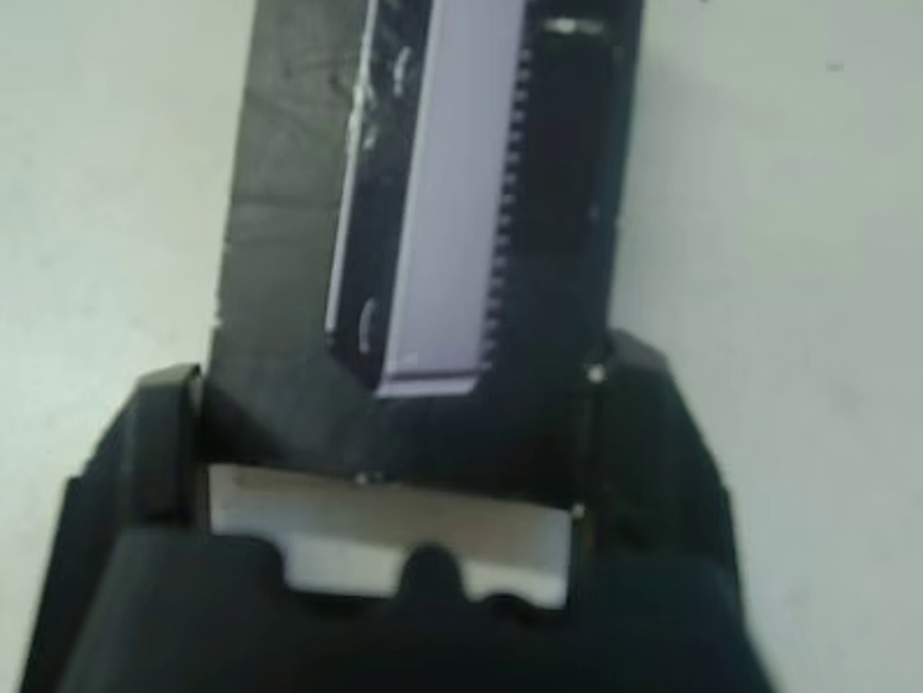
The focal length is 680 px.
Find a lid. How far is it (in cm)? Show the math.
Position in the image: (441, 142)
Edge pixels: (240, 137), (619, 187)
Span in the image = √((619 - 240)² + (187 - 137)²) = 382 px
Actual span ≈ 5.7 cm
Distance from the camera = focal length · actual span / span in the image = 680 · 5.7 / 382 = 10.1 cm
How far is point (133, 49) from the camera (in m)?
0.15
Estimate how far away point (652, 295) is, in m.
0.13
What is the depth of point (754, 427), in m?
0.12
